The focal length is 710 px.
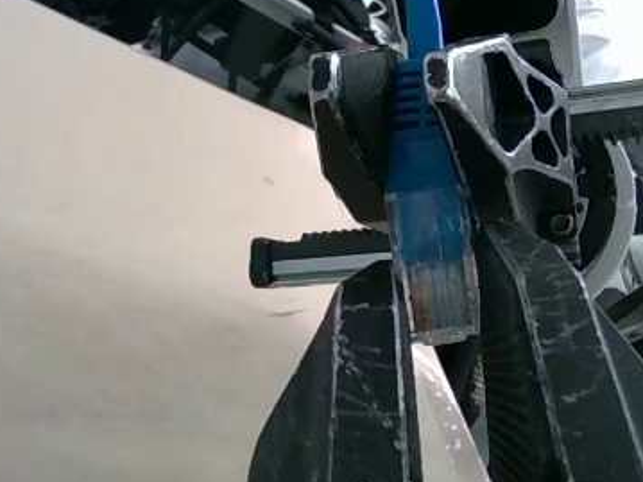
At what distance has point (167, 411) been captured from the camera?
283 mm

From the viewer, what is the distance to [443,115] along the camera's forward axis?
9.7cm

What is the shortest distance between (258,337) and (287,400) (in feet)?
0.926

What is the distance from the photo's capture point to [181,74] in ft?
1.946

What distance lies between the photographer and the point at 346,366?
6.9cm

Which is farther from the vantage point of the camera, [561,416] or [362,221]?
[362,221]

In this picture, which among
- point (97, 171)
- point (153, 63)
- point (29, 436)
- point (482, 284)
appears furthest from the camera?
point (153, 63)

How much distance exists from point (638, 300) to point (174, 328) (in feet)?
0.650

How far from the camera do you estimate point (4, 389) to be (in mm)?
256

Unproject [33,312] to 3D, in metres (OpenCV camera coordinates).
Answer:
(-0.115, 0.029, 0.292)

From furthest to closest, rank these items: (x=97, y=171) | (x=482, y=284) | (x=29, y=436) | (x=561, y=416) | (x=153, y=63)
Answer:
(x=153, y=63) > (x=97, y=171) > (x=29, y=436) > (x=482, y=284) > (x=561, y=416)

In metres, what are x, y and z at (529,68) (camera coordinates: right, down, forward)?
(0.034, -0.028, 0.113)

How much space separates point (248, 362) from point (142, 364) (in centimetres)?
5.1

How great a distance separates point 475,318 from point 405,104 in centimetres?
3.4

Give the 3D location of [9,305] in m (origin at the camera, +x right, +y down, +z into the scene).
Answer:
(-0.123, 0.026, 0.290)

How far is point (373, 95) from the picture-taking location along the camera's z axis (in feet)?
0.332

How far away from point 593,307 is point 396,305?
0.070ft

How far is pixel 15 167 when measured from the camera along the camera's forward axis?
0.370 metres

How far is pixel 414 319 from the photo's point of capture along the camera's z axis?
0.094m

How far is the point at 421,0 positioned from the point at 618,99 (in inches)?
2.79

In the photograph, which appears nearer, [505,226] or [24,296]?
[505,226]

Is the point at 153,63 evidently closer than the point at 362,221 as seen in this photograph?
No

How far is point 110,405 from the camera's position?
0.891ft
